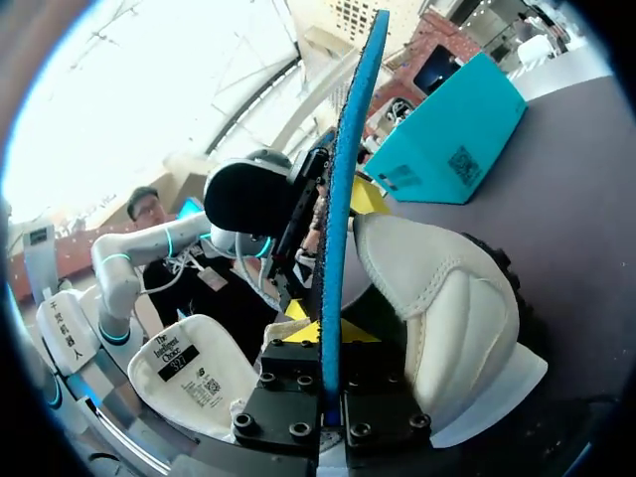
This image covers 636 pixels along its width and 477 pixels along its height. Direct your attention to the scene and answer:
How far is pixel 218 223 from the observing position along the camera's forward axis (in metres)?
0.177

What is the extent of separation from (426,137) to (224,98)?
24.355 feet

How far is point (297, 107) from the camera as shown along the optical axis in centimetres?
610.2

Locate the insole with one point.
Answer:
(347, 168)

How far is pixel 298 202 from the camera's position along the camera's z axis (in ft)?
0.617

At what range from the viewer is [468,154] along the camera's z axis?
0.228 m

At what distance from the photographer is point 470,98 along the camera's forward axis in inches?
8.16

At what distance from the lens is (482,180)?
9.29 inches

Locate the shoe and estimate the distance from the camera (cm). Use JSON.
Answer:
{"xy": [447, 319], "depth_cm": 5.8}

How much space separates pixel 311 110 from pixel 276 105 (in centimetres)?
131.6

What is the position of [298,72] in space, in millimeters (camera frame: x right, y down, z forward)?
(-1213, -6088, 5477)

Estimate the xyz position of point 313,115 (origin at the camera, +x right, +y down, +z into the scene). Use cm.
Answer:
(-67.8, -448.6, 631.5)

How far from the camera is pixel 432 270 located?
6.5 cm

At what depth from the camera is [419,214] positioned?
0.374 m

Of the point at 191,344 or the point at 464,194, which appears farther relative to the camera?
the point at 464,194

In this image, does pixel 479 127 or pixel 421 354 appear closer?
pixel 421 354

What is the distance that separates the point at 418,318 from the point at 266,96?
832.2cm

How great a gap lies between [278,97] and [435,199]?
7920 mm

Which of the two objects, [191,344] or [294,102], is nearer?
[191,344]
